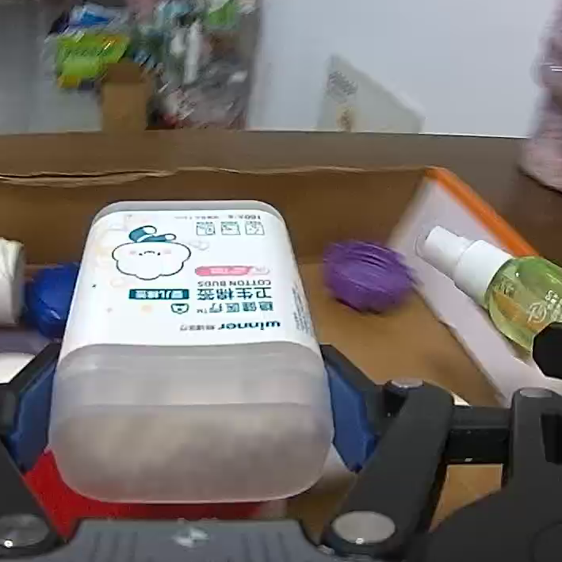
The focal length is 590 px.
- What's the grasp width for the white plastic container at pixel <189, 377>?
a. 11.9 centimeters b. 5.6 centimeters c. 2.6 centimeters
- b.
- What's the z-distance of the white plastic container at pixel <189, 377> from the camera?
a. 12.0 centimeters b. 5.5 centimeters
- a.
